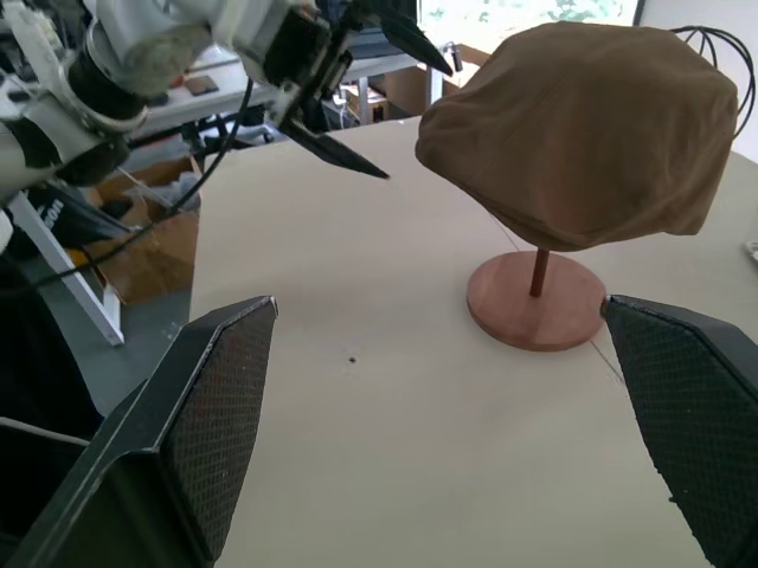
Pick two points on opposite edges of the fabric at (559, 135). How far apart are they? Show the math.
True size ≈ 21.9 cm
Opposite edges: (421, 127), (729, 147)
Apparent size = sqrt((729 - 421)^2 + (147 - 127)^2) = 309 px
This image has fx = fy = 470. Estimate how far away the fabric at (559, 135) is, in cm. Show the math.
Distance from the camera = focal length * true size / apparent size = 470 * 21.9 / 309 = 33.3 cm
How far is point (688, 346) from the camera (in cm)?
7.6
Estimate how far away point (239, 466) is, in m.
0.08
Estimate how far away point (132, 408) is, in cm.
6.3
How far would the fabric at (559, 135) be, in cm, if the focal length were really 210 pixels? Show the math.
Distance from the camera = focal length * true size / apparent size = 210 * 21.9 / 309 = 14.9 cm
